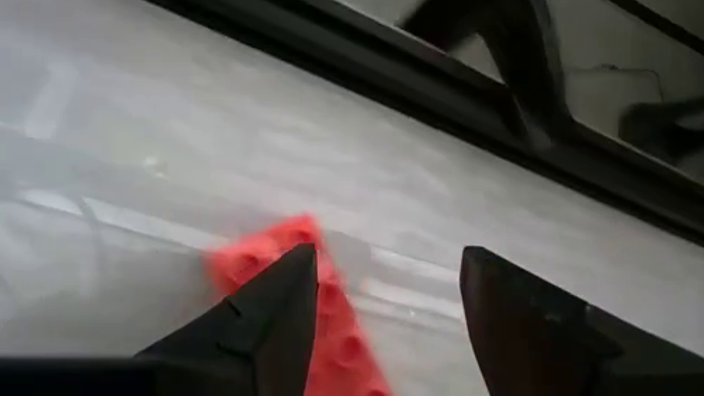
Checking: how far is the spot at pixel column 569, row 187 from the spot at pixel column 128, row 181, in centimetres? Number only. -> 17.7
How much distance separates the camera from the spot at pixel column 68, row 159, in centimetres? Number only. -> 13.4
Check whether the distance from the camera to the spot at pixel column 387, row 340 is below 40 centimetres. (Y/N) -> Y
